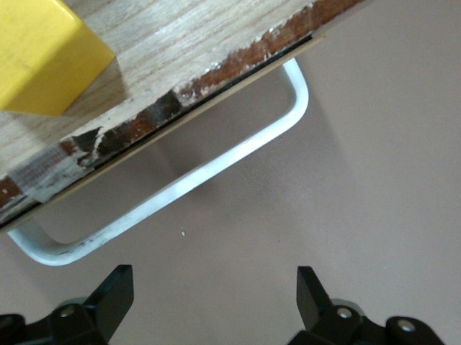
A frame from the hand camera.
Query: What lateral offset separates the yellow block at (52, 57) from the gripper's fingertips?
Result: Left: 6.0 cm
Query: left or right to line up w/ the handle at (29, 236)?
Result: Left
